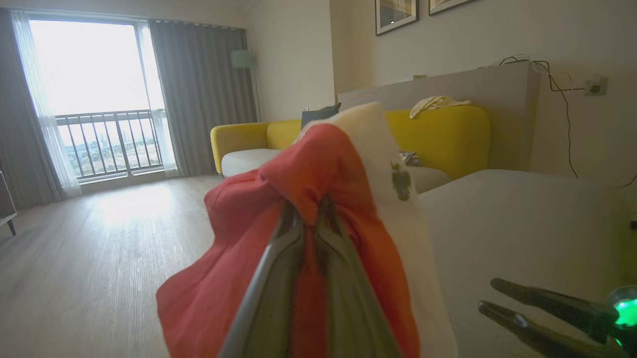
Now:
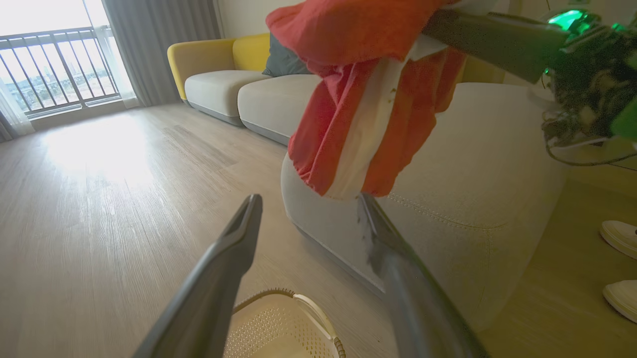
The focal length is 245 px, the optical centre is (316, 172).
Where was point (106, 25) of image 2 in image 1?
[162, 108]
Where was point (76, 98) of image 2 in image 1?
[125, 167]
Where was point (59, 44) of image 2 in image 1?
[120, 121]
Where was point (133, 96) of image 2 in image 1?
[174, 167]
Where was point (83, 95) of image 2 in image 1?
[131, 165]
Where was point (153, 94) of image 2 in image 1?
[192, 166]
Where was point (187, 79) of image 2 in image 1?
[224, 156]
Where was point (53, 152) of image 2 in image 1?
[94, 217]
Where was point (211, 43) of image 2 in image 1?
[249, 126]
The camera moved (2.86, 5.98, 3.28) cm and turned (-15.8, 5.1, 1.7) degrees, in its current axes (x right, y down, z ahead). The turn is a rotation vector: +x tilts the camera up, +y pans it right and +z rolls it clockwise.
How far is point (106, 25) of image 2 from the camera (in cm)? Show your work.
Match in image 1: (162, 108)
Lens distortion: too large to triangulate
Estimated depth: about 253.0 cm
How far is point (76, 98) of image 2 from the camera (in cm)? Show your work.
Match in image 1: (125, 167)
Lens distortion: too large to triangulate
Estimated depth: about 258.2 cm
